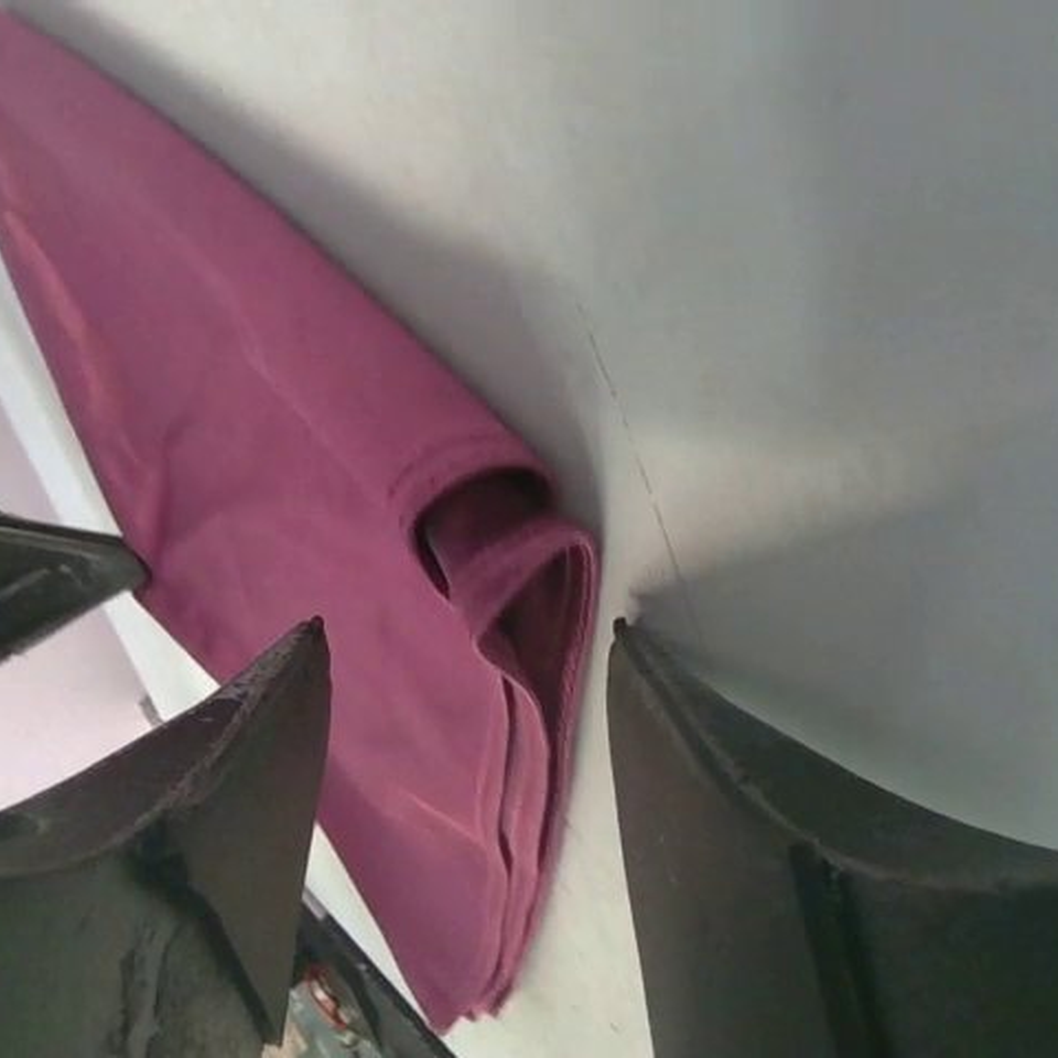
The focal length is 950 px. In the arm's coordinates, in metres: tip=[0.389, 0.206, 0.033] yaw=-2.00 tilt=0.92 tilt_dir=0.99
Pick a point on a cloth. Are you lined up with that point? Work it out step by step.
Cloth: at (322, 486)
Going straight down, the gripper lands at: (497, 619)
Gap right in the image ≈ -0.066 m
Gap up in the image ≈ -0.020 m, after correcting for the viewing angle (in raw pixels, the point is above the landing spot)
Image right, in the arm's axes = (cos(yaw), sin(yaw)) = (cos(-2.00), sin(-2.00)) = (-0.416, -0.909)
Image up, in the arm's axes = (-sin(yaw), cos(yaw)) = (0.909, -0.416)
Move = gap right × image right + gap up × image up = -0.066 × (-0.416, -0.909) + (-0.020) × (0.909, -0.416) = (0.009, 0.068) m
Target = tip + move = (0.389, 0.206) + (0.009, 0.068) = (0.398, 0.274) m
Distance to move = √(0.009² + 0.068²) = 0.069 m
Lined up (within 0.02 m)? 0.069 ≥ 0.02, so no
